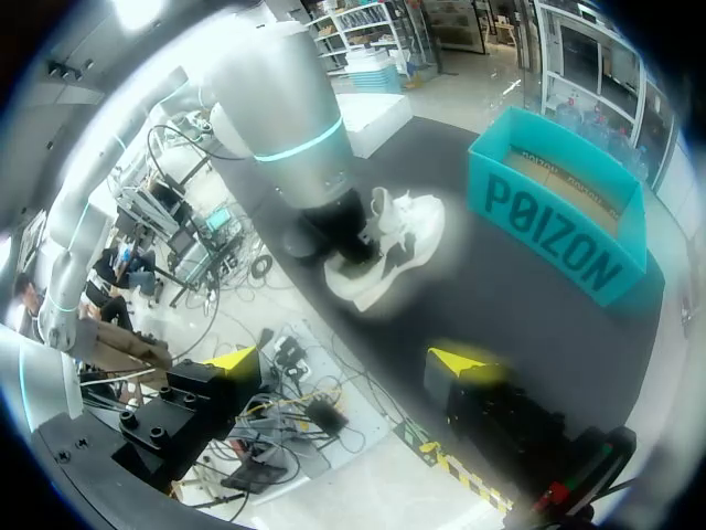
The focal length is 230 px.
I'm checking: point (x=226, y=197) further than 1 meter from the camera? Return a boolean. true
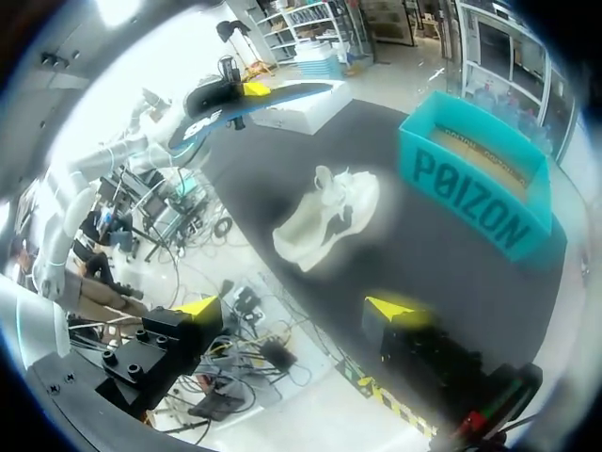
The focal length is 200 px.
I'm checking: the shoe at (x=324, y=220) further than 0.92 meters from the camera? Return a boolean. false
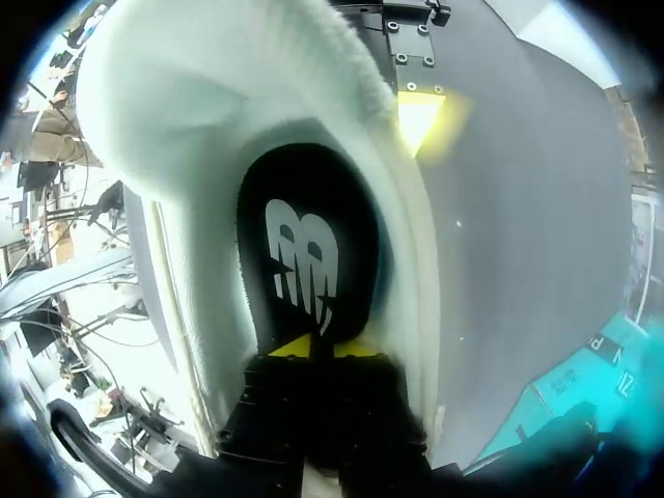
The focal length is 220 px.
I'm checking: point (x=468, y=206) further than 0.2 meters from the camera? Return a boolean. false
